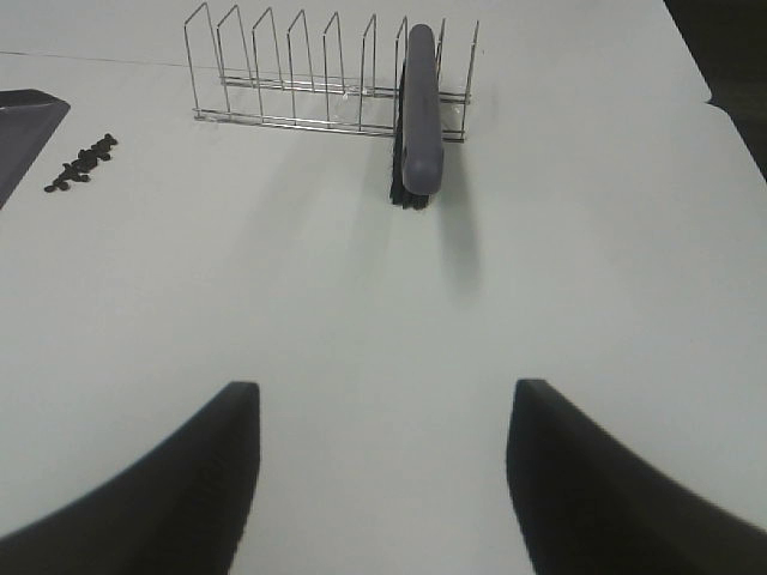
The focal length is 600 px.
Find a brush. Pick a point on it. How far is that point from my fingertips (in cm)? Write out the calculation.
Where the fingertips would meet: pixel (384, 422), depth ≈ 12.0 cm
Brush: pixel (421, 115), depth ≈ 42.6 cm
Ahead = object depth - fingertip depth = 42.6 - 12.0 = 30.6 cm
Right of the fingertips ≈ 2.6 cm
Down from the fingertips ≈ -13.9 cm
Distance = √(ahead² + right² + down²) = √(30.6² + 2.6² + (-13.9)²) = 33.7 cm
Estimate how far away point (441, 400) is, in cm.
41.2
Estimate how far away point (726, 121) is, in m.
0.67
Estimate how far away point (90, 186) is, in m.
0.57
